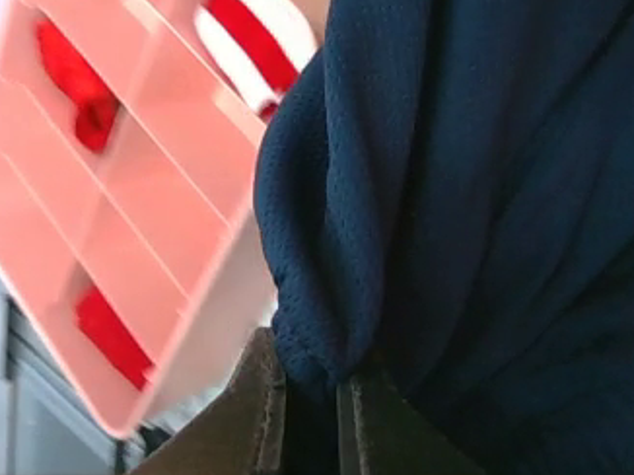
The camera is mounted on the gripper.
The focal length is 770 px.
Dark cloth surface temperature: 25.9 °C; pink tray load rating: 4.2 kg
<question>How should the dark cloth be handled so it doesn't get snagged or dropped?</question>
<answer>Grip a gathered fold of it firmly and lift slowly, keeping it clear of the tray's edges.</answer>
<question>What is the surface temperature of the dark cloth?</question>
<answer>25.9 °C</answer>
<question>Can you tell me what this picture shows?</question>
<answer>A gripper at the bottom edge is at a bunched piece of dark navy fabric, next to a pink divided tray with some red items in its compartments.</answer>
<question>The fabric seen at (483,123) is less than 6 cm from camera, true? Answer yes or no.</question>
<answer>No.</answer>
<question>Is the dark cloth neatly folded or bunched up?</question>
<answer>It is bunched up, with loose folds hanging down.</answer>
